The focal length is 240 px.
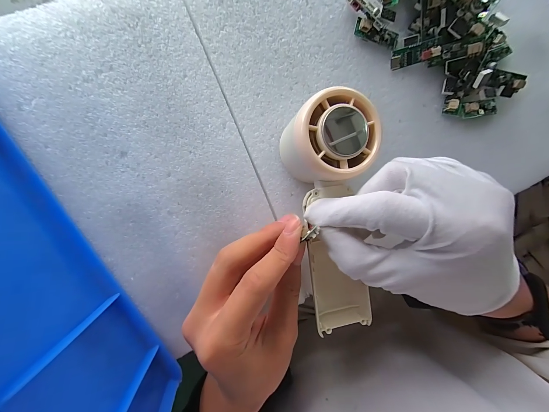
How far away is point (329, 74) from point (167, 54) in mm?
125

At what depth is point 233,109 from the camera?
185 mm

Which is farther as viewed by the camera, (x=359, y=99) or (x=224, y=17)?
(x=224, y=17)

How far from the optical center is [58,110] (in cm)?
16.9

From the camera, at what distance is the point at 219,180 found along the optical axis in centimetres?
18.8

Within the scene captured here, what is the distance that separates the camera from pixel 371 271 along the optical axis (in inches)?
5.63

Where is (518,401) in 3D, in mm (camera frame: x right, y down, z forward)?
(175, 140, 172)

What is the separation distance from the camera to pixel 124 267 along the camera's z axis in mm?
183

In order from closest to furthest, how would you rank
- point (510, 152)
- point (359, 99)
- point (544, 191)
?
1. point (359, 99)
2. point (510, 152)
3. point (544, 191)

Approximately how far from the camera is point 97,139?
174mm

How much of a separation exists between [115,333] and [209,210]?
106 millimetres

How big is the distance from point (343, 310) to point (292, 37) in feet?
0.713

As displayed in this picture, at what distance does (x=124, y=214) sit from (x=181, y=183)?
4.8cm

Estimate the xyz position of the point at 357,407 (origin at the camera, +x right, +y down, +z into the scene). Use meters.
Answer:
(0.068, 0.164, 0.196)

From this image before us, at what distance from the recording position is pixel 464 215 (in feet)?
0.375

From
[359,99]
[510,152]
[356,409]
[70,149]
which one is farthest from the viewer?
[510,152]

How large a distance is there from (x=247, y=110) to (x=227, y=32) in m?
0.057

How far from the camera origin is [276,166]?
0.634 feet

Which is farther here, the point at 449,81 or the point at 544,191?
the point at 544,191

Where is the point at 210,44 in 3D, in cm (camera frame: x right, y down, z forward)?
(-4.7, -12.0, 17.8)

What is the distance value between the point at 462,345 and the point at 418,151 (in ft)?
0.613

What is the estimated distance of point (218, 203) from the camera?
19.0cm

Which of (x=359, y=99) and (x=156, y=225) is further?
(x=156, y=225)
